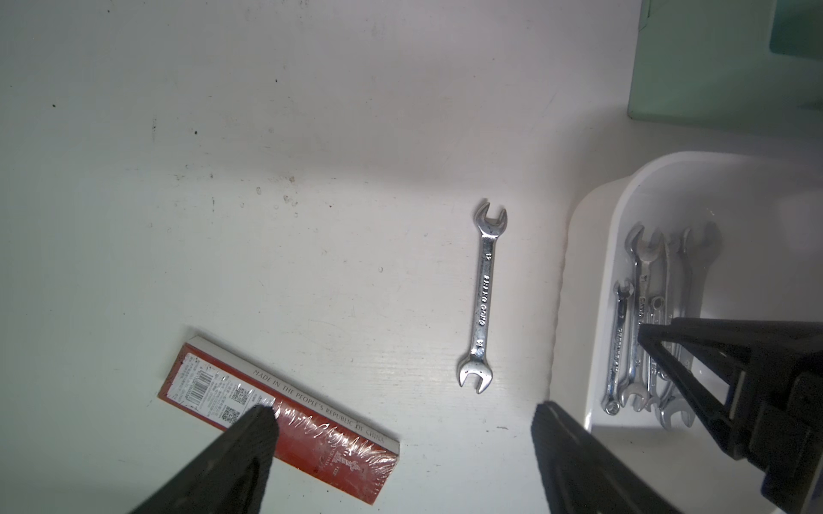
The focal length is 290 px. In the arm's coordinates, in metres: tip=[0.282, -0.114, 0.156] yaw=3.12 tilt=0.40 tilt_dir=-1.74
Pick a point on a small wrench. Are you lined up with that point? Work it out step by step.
Small wrench: at (644, 250)
Going straight down, the gripper lands at: (397, 303)
Offset right in the image ≈ 0.212 m
Offset up in the image ≈ 0.039 m
Image right, in the arm's axes = (cos(yaw), sin(yaw)) = (cos(3.12), sin(3.12)) = (-1.000, 0.022)
Image up, in the arm's axes = (-sin(yaw), cos(yaw)) = (-0.022, -1.000)
Move = offset right × image right + offset up × image up = 0.212 × (-1.000, 0.022) + 0.039 × (-0.022, -1.000) = (-0.213, -0.034) m
Target = tip + move = (0.282, -0.114) + (-0.213, -0.034) = (0.069, -0.148) m
Length of the move = √((-0.213)² + (-0.034)²) = 0.216 m
Lined up (within 0.02 m)? 0.216 ≥ 0.02, so no
